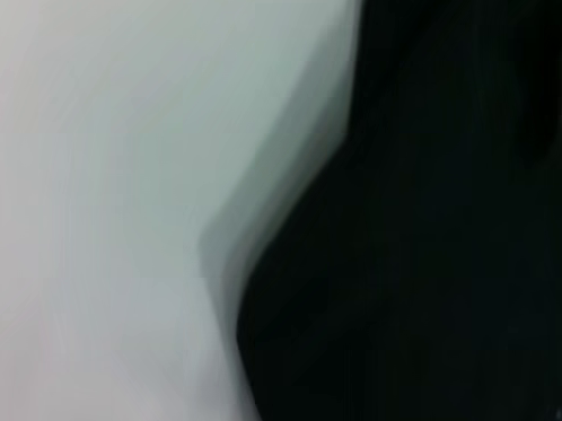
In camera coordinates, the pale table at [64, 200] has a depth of 5.8in.
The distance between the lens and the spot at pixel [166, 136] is 6.5in.
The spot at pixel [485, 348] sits 10.5in from the camera.
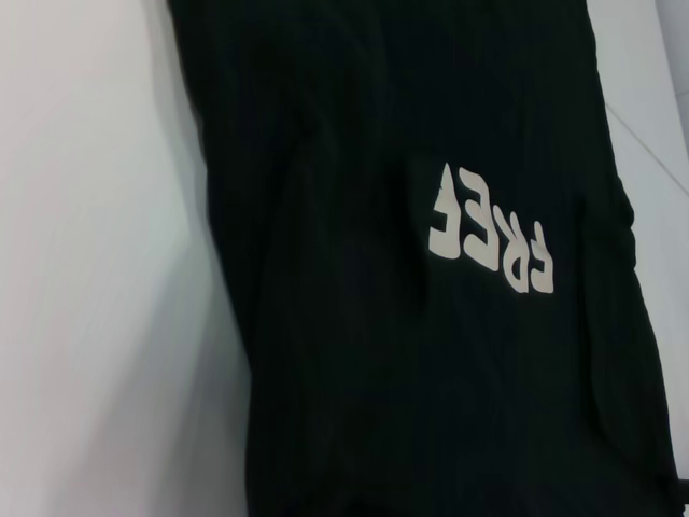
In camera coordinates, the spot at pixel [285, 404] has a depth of 7.5in.
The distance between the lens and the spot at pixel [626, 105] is 26.1in.
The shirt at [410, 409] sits 9.8in from the camera.
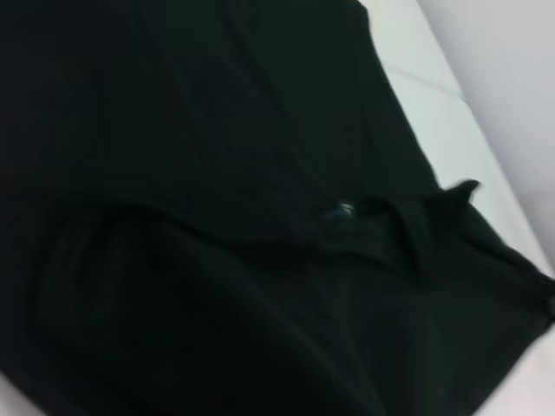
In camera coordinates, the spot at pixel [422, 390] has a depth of 14.6in.
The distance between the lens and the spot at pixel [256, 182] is 13.4in.
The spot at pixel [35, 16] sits 10.4in from the camera.
